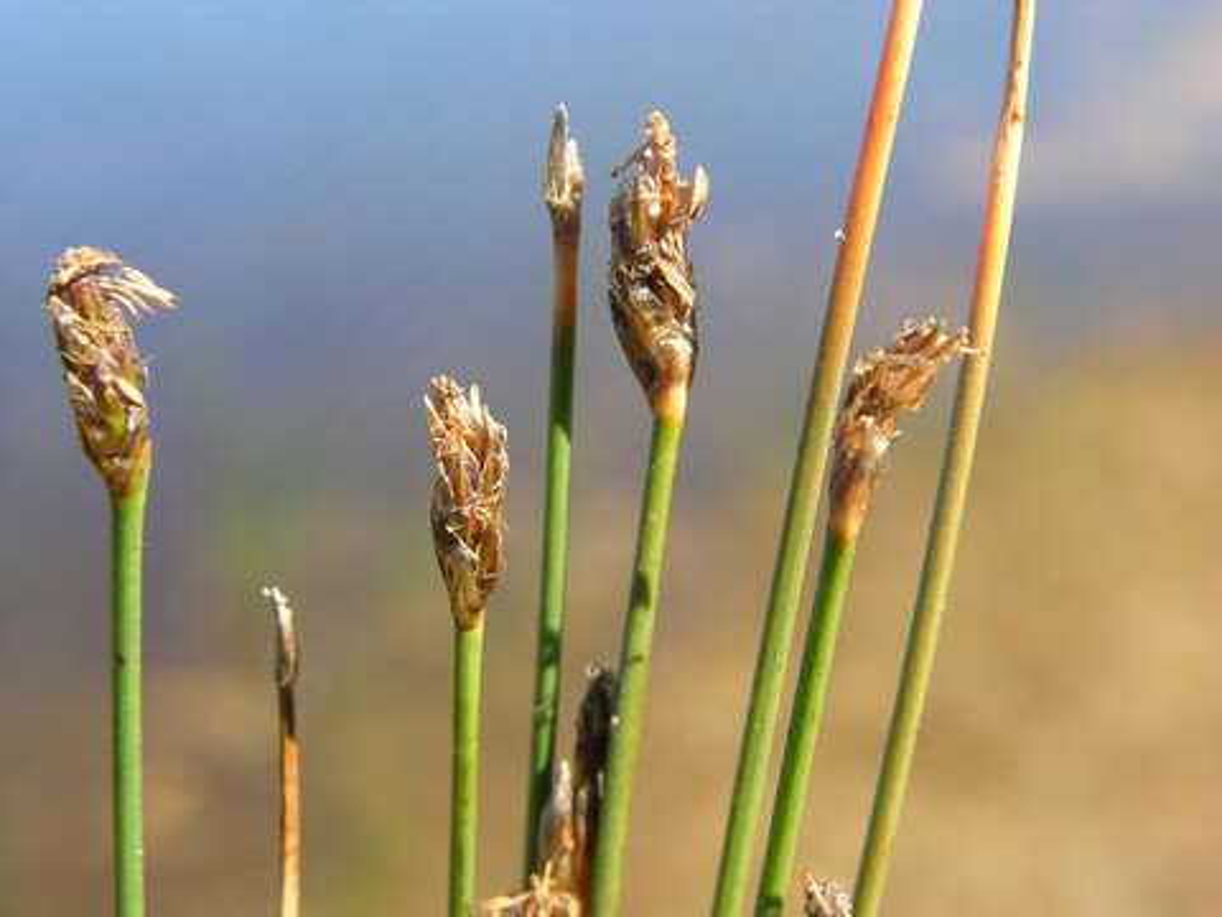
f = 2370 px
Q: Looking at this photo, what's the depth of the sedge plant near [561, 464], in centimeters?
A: 10.2 centimeters
